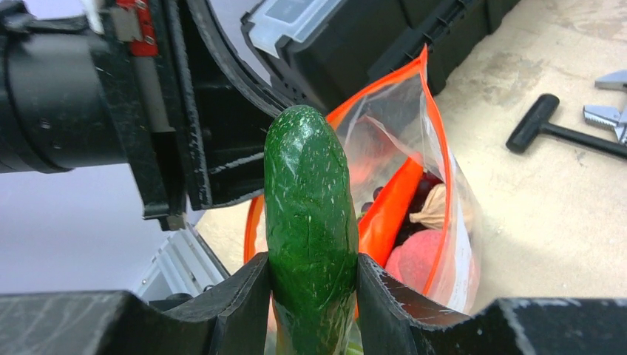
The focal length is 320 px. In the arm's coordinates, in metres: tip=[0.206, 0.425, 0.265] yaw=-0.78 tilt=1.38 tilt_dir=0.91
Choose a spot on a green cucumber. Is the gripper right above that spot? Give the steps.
Green cucumber: at (310, 192)
Spot straight below the gripper: (314, 260)
Gap right in the picture ~ 0.023 m
Gap up in the picture ~ 0.008 m
Picture right, in the arm's axes = (cos(yaw), sin(yaw)) = (cos(-0.78), sin(-0.78)) = (0.711, -0.703)
Picture up, in the arm's axes = (-sin(yaw), cos(yaw)) = (0.703, 0.711)
Move = gap right * picture right + gap up * picture up = 0.023 * (0.711, -0.703) + 0.008 * (0.703, 0.711) = (0.022, -0.010) m
Target = tip + move = (0.206, 0.425) + (0.022, -0.010) = (0.228, 0.415) m
Distance to move = sqrt(0.022**2 + (-0.010)**2) = 0.024 m
Lined up (within 0.02 m)? 0.024 >= 0.02, so no
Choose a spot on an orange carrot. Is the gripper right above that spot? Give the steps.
Orange carrot: at (387, 215)
Spot straight below the gripper: (314, 260)
Gap right in the picture ~ -0.003 m
Gap up in the picture ~ 0.086 m
Picture right, in the arm's axes = (cos(yaw), sin(yaw)) = (cos(-0.78), sin(-0.78)) = (0.711, -0.703)
Picture up, in the arm's axes = (-sin(yaw), cos(yaw)) = (0.703, 0.711)
Move = gap right * picture right + gap up * picture up = -0.003 * (0.711, -0.703) + 0.086 * (0.703, 0.711) = (0.058, 0.063) m
Target = tip + move = (0.206, 0.425) + (0.058, 0.063) = (0.264, 0.488) m
Distance to move = sqrt(0.058**2 + 0.063**2) = 0.086 m
Lined up (within 0.02 m)? 0.086 >= 0.02, so no
